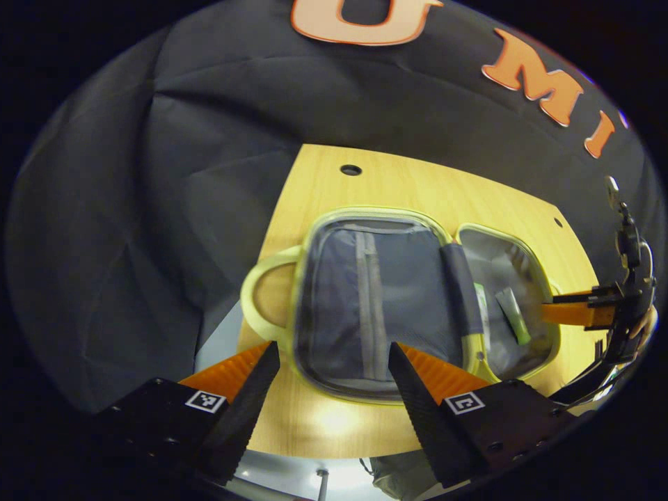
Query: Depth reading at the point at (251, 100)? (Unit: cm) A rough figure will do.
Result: Approx. 42 centimeters
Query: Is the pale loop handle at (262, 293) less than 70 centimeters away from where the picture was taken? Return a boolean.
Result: True
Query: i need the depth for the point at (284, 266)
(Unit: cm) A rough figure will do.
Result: Approx. 33 centimeters
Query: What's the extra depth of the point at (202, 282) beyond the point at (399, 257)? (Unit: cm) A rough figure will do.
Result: Approx. 52 centimeters
